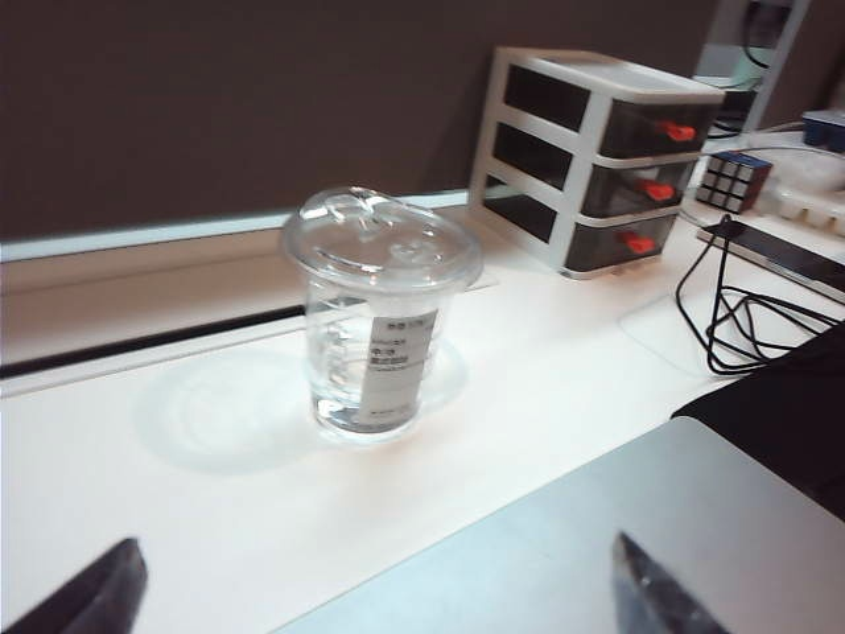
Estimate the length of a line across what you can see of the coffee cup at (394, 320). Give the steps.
Physical span ≈ 12.5 cm
Endpoints: (372, 191), (412, 423)
Span in pixels = √((412 - 372)² + (423 - 191)²) = 235 px
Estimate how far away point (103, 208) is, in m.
0.43
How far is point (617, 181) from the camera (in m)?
0.48
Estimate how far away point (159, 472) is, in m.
0.28
